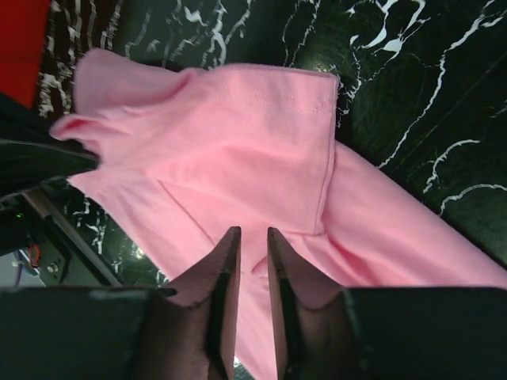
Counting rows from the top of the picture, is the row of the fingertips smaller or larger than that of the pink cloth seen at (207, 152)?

The row number is larger for the fingertips.

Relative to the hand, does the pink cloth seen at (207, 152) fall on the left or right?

Going by the photo, left.

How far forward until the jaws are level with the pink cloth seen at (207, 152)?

3.8 inches more.

